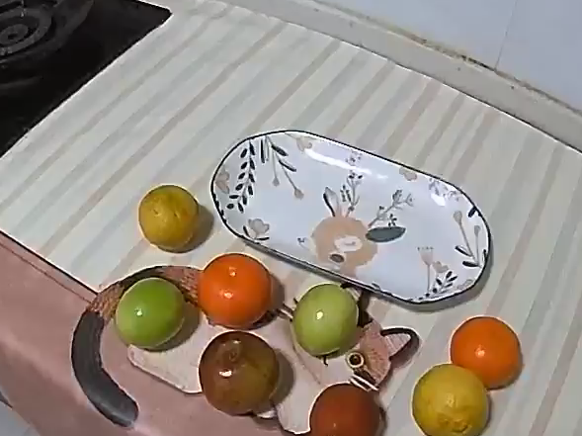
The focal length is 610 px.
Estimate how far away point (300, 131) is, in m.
0.666
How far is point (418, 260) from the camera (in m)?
0.568
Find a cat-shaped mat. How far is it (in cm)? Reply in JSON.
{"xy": [383, 348], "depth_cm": 53.1}
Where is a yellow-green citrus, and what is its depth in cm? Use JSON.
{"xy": [168, 215], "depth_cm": 54.3}
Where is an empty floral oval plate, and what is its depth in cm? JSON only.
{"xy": [428, 269], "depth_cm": 56.3}
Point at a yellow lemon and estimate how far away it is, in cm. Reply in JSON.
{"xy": [450, 402], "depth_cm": 44.9}
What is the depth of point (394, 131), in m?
0.668
